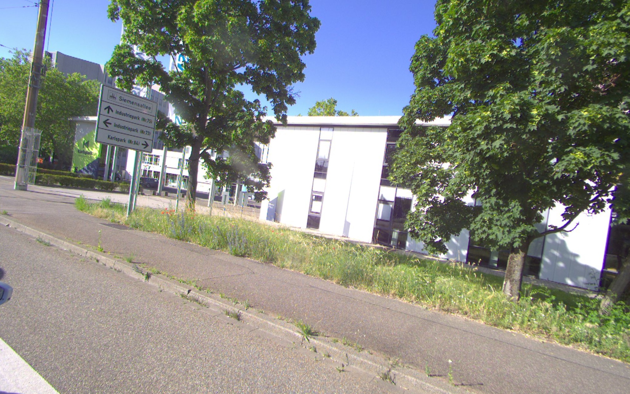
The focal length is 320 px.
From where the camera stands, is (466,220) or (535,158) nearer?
(535,158)

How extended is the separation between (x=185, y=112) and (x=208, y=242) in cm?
724

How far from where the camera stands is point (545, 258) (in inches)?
673

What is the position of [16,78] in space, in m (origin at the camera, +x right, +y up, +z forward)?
(-41.21, 16.83, 44.43)

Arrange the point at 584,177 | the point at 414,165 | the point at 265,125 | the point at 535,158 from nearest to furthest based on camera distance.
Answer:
the point at 584,177, the point at 535,158, the point at 414,165, the point at 265,125

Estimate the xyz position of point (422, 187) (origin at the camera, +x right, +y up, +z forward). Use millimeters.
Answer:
(2812, 451, 8571)

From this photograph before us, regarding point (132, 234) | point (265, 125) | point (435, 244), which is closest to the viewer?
point (132, 234)

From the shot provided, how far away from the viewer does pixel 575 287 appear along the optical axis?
16354mm

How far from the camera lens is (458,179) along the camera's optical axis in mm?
8290

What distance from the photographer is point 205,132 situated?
13.5 m

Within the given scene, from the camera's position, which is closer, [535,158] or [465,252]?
[535,158]

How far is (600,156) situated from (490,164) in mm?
1658

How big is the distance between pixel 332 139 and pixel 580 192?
19216 mm

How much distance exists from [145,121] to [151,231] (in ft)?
13.4

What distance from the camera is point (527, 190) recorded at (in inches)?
244

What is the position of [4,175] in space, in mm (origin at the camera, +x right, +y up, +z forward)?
(-32011, 3012, 33176)

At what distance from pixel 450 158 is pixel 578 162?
4.75 m

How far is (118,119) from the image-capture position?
10.8m

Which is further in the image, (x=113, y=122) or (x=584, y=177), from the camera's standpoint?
(x=113, y=122)

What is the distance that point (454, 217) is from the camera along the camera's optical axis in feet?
30.0

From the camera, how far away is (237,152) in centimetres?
1792

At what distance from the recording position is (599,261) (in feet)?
52.3

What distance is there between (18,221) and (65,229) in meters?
1.47
